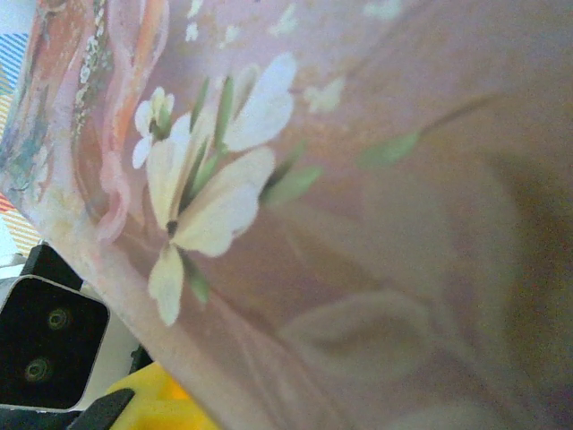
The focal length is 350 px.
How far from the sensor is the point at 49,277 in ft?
0.419

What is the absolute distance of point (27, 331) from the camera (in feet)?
0.386

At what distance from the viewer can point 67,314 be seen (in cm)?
12.8

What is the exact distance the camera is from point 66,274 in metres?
0.130

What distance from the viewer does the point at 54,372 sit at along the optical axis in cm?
12.5

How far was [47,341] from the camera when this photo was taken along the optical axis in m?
0.123

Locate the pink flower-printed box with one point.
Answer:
(313,224)

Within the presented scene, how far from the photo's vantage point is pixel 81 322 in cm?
13.2

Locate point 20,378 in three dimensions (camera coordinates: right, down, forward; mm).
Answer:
(-88, 55, 117)

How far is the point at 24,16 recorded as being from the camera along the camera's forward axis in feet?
1.810

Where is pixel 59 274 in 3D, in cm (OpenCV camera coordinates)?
(-8.2, 2.2, 12.9)
